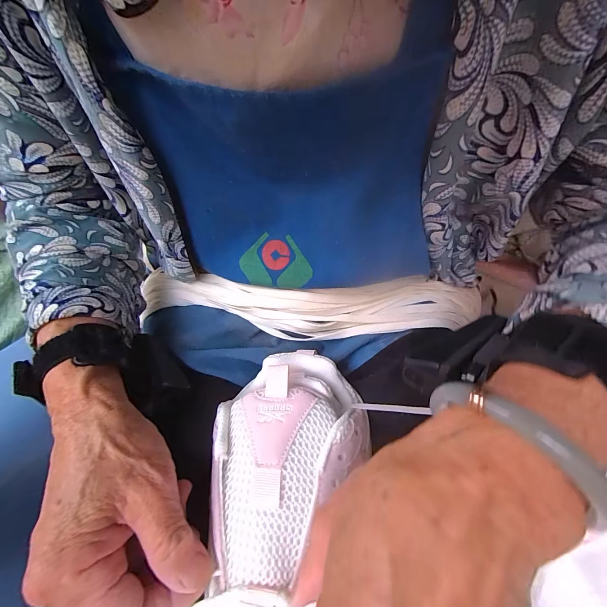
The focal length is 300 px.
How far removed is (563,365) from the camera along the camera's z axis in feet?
0.382

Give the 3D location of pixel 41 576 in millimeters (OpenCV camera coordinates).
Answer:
(-110, 115, 127)

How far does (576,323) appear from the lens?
127mm

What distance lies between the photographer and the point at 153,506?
0.151 metres

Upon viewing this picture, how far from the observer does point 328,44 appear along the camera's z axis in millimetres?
147

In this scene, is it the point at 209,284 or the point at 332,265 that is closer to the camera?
the point at 332,265

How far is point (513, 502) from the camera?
100 millimetres

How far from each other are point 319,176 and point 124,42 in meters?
0.130

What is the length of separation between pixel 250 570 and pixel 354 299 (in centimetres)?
20.8

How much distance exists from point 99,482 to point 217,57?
0.216 m

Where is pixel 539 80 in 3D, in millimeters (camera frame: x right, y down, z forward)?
(119, -113, 152)

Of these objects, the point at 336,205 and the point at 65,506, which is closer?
the point at 65,506

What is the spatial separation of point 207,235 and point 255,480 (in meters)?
0.187

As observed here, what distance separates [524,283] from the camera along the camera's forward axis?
1.160ft

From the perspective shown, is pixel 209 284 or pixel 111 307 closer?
pixel 111 307

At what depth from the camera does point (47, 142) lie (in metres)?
0.214

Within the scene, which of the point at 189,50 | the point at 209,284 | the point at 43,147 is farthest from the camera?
the point at 209,284

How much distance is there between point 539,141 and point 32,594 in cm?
32.4

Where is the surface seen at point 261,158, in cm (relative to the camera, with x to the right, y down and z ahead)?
(-2.9, -9.8, 20.4)

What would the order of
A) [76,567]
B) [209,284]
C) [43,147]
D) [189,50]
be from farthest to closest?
1. [209,284]
2. [43,147]
3. [189,50]
4. [76,567]

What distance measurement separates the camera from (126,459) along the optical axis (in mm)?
156

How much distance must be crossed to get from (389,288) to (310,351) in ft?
0.321

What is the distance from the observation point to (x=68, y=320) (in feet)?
0.653
